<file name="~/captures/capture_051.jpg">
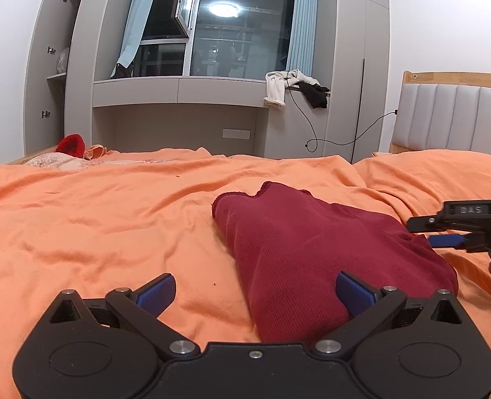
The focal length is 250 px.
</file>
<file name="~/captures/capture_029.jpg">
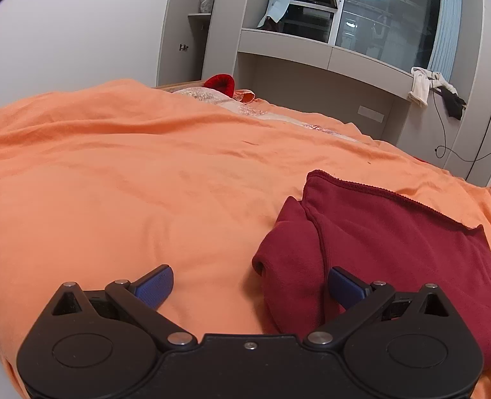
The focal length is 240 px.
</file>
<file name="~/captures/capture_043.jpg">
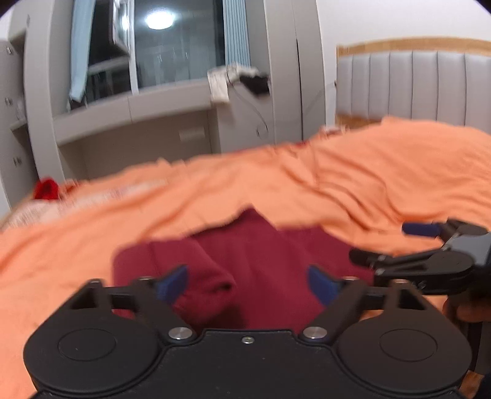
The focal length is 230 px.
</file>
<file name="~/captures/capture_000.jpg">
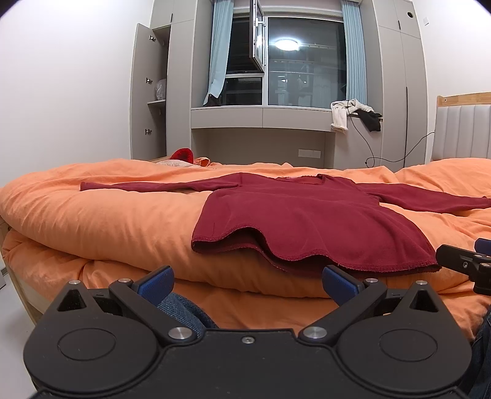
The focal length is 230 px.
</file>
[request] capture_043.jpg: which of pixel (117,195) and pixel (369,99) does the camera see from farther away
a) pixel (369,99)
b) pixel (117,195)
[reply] a
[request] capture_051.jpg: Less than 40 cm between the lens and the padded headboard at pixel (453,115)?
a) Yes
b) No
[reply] b
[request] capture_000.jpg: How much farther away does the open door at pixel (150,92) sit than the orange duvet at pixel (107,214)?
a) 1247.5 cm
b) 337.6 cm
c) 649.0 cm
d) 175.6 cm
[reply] d
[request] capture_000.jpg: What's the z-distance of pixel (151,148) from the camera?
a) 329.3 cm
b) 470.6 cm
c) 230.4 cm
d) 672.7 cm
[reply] c
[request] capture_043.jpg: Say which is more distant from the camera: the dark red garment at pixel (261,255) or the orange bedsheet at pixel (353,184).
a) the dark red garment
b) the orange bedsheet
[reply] b
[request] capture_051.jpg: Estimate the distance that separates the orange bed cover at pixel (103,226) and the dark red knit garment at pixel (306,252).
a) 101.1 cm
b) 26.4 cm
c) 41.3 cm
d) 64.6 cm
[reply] b
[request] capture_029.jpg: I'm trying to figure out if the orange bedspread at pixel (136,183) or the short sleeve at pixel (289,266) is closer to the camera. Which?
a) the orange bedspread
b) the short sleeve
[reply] b
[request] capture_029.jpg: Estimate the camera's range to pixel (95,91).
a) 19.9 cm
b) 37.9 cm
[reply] b
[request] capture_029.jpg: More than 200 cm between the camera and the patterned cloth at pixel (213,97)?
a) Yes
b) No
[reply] b
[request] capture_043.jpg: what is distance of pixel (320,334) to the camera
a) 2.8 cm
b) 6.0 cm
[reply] b
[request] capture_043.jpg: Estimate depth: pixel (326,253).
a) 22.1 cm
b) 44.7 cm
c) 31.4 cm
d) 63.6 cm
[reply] c
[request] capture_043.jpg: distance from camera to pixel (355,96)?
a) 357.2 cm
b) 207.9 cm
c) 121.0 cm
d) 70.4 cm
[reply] c
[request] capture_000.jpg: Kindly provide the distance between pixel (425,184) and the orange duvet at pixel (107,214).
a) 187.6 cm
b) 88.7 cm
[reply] b
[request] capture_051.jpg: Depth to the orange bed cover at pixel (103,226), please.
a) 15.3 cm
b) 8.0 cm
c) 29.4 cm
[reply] c
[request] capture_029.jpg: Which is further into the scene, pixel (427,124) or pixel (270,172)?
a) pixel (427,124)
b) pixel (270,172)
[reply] a
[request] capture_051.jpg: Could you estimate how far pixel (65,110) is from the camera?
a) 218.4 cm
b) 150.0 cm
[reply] b
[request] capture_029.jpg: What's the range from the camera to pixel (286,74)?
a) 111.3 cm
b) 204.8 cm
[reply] b
